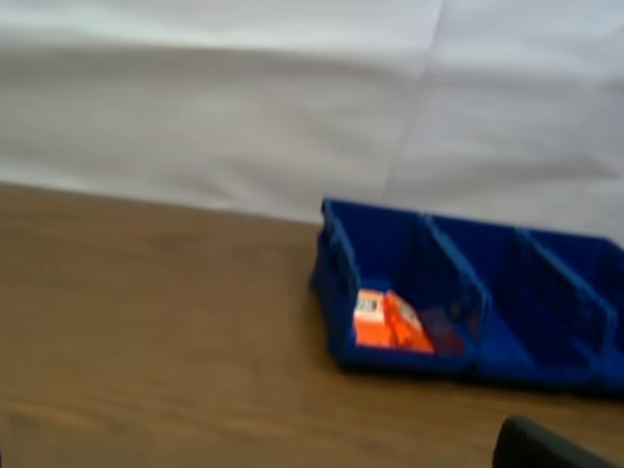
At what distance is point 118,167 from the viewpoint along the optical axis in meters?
0.57

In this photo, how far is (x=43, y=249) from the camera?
45.2 cm

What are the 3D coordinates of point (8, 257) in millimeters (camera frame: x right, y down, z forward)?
(-272, 20, 428)

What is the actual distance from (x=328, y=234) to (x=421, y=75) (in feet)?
0.76

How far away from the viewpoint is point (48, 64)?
1.689 feet

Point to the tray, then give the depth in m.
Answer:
(565, 351), 0.438 m

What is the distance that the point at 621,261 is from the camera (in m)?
0.53

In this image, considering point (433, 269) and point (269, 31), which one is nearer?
point (433, 269)

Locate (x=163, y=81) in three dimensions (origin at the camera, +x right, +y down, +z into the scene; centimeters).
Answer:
(-15.9, -16.2, 54.0)

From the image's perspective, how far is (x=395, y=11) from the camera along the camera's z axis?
548 millimetres

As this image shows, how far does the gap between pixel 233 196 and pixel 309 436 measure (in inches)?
13.48

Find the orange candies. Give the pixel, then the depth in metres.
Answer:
[393,322], 0.420 metres

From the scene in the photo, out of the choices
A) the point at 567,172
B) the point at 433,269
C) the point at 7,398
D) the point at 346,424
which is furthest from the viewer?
the point at 567,172

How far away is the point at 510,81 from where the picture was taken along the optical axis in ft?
1.98

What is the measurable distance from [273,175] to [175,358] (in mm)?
293

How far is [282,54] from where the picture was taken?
0.55m

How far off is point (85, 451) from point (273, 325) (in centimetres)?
18.9

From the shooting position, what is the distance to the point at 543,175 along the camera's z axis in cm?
66.2

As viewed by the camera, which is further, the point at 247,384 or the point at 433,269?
the point at 433,269
